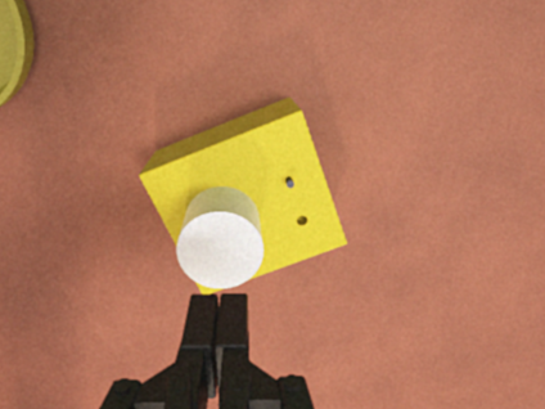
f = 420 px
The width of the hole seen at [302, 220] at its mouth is 6 mm.
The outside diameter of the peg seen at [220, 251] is 42 mm.
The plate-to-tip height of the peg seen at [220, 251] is 36 mm.
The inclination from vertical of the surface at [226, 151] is 90 degrees.
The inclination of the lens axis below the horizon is 68 degrees.
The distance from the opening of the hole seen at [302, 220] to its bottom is 8 mm.
